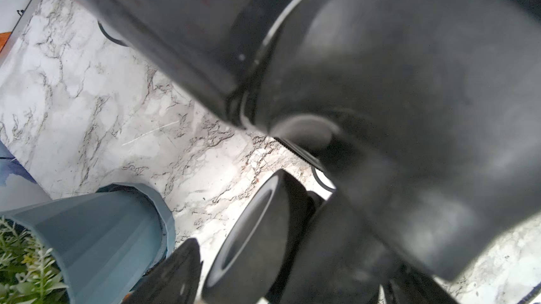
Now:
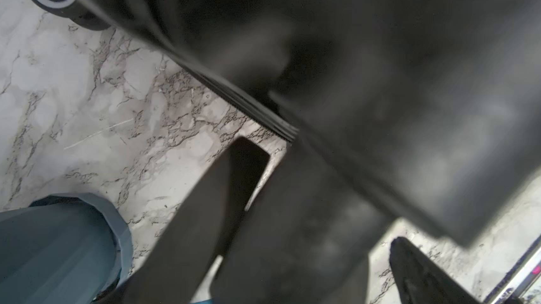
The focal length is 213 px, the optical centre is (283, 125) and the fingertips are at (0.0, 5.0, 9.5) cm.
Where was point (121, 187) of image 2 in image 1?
[167, 180]
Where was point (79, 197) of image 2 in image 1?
[135, 187]
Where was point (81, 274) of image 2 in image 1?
[135, 254]
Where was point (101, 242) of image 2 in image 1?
[151, 226]
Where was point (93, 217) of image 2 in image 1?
[146, 204]
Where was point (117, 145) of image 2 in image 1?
[165, 144]
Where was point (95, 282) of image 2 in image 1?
[145, 261]
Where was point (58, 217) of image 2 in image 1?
[119, 203]
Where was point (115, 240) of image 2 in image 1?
[162, 225]
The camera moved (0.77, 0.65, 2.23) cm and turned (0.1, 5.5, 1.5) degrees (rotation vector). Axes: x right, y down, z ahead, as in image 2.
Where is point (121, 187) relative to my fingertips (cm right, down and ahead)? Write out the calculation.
Same point in image 1: (167, 180)
Lens distortion: small
Corrected for the turn = (167, 180) rotated by (-0.1, -5.5, -1.5) degrees = (140, 187)
Parallax in x = 140 - 121 = 19 px
Pixels from centre = 140 - 283 = -143 px
Depth = (focal length · move right - pixels from centre · move ahead) / parallax = (213 · 0.77 - (-143) · 2.23) / 19 = (164.01 - (-318.89)) / 19 = 482.9 / 19 = 25.4 cm
Right of the camera ≈ -19.3 cm
Down from the camera ≈ 6.9 cm
Offset = (right, down, depth) - fingertips = (-19.3, 6.9, 25.4) - (0.0, 5.0, 9.5) = (-19.3, 1.9, 15.9) cm
Would the fingertips close on that exact spot? no
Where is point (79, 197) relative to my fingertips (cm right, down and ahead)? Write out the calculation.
Same point in image 1: (135, 187)
Lens distortion: small
Corrected for the turn = (135, 187) rotated by (-0.1, -5.5, -1.5) degrees = (104, 197)
Parallax in x = 104 - 79 = 25 px
Pixels from centre = 104 - 283 = -179 px
Depth = (focal length · move right - pixels from centre · move ahead) / parallax = (213 · 0.77 - (-179) · 2.23) / 25 = (164.01 - (-399.17)) / 25 = 563.18 / 25 = 22.5 cm
Right of the camera ≈ -21.6 cm
Down from the camera ≈ 7.1 cm
Offset = (right, down, depth) - fingertips = (-21.6, 7.1, 22.5) - (0.0, 5.0, 9.5) = (-21.6, 2.1, 13.0) cm
Would the fingertips close on that exact spot? no
